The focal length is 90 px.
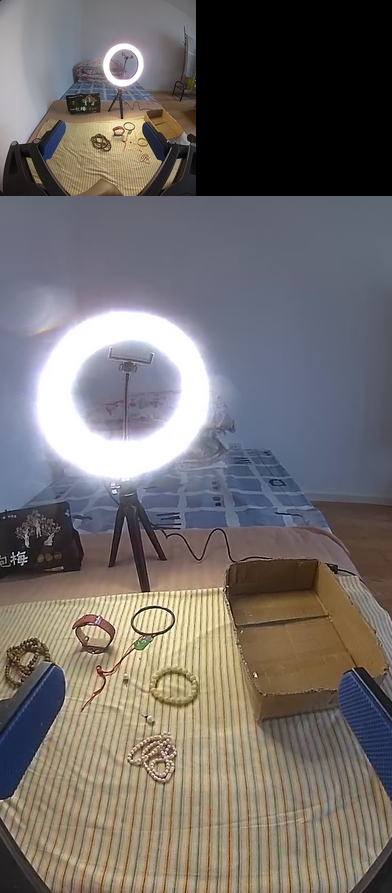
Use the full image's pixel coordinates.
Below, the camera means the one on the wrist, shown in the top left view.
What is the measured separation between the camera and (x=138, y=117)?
594 mm

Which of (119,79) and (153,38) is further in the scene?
(153,38)

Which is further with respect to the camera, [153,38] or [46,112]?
[153,38]

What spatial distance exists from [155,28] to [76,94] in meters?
2.054

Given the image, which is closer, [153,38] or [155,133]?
[155,133]

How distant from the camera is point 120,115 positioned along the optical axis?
2.084 ft

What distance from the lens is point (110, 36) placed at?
145.3 centimetres

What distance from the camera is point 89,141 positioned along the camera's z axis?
43.9 cm

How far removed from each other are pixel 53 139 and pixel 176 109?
1785 millimetres

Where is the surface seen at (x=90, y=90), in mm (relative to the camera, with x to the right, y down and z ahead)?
(-92, -92, 1096)

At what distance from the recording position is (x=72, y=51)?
1164mm

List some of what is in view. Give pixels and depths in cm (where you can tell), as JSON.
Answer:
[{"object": "dark bangle", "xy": [129, 126]}, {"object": "folded quilt", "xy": [90, 70], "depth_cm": 129.9}, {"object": "tripod", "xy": [120, 100], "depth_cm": 60.2}, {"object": "pale bead bracelet", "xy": [142, 142]}, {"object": "red-strap watch", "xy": [118, 131], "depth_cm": 50.0}, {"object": "dark snack bag", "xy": [83, 103], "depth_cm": 63.0}]

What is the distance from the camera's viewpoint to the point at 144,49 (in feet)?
4.962

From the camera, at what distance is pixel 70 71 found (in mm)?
1155

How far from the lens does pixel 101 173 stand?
282 millimetres

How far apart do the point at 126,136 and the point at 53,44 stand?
885 millimetres

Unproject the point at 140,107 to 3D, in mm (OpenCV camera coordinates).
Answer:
(351, 81, 720)

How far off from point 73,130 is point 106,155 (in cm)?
24.0
